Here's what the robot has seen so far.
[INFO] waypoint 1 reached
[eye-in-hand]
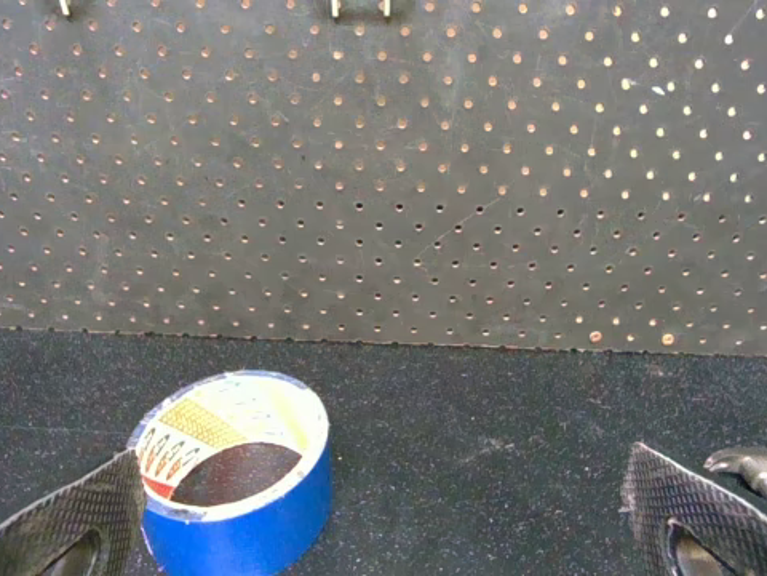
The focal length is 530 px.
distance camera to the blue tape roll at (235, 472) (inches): 11.0
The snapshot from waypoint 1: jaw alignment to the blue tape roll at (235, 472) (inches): left 3.2 and down 5.6
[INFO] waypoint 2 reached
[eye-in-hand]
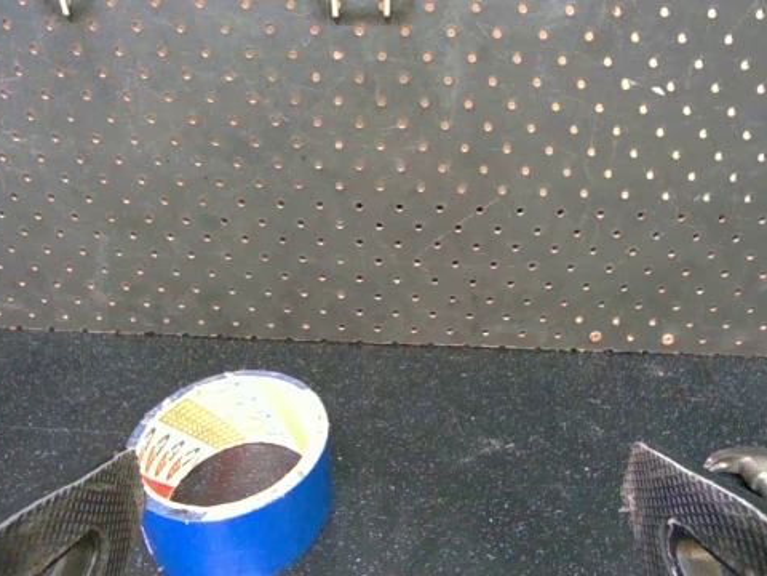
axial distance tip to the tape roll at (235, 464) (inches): 5.1
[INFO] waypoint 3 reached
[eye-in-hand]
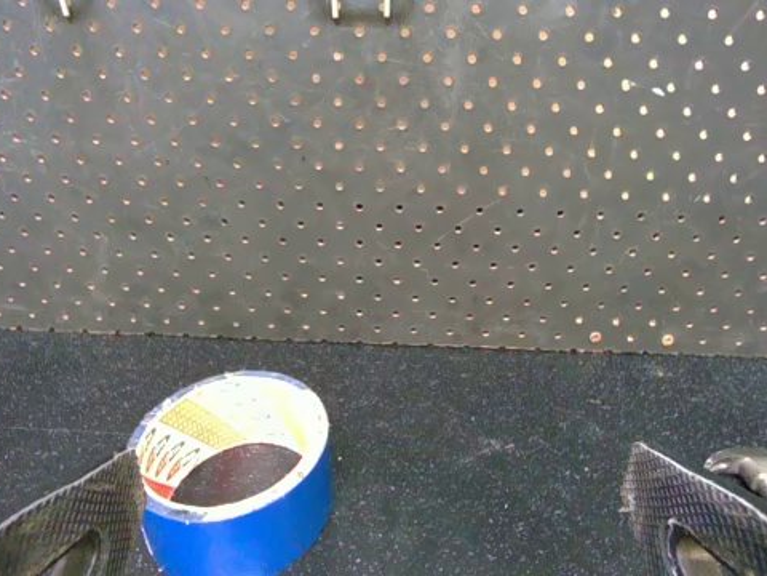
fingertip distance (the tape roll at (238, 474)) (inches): 8.1
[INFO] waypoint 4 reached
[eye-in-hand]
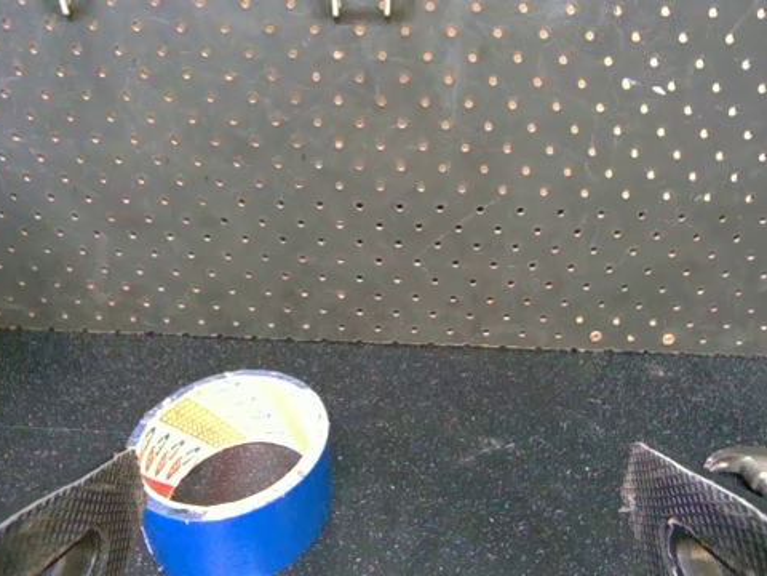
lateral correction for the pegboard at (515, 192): right
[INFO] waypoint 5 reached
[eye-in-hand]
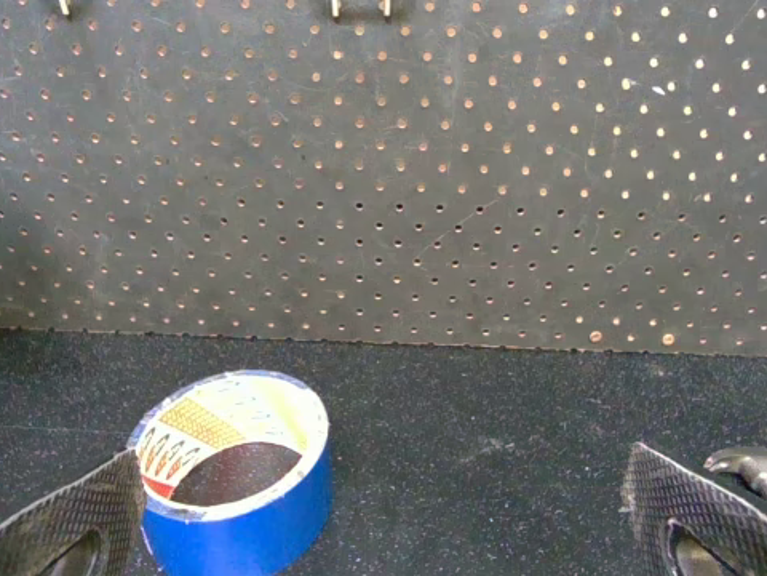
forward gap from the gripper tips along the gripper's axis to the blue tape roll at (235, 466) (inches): 5.1
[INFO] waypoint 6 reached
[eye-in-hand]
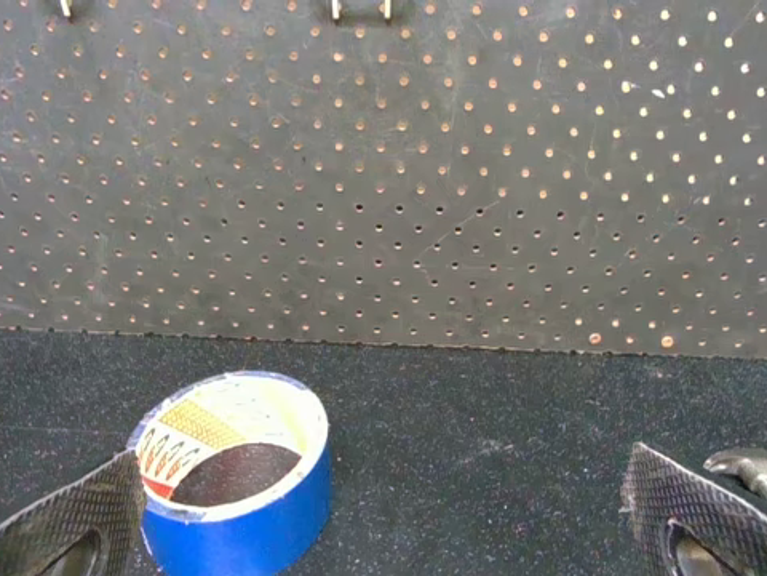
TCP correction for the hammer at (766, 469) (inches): right 7.6 and down 5.2
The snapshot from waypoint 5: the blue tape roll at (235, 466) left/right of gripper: left
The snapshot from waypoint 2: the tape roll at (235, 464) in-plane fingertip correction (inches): left 3.3 and down 5.6
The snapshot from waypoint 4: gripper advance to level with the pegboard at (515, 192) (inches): 9.6
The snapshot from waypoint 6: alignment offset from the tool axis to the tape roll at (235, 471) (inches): left 3.2 and down 5.7
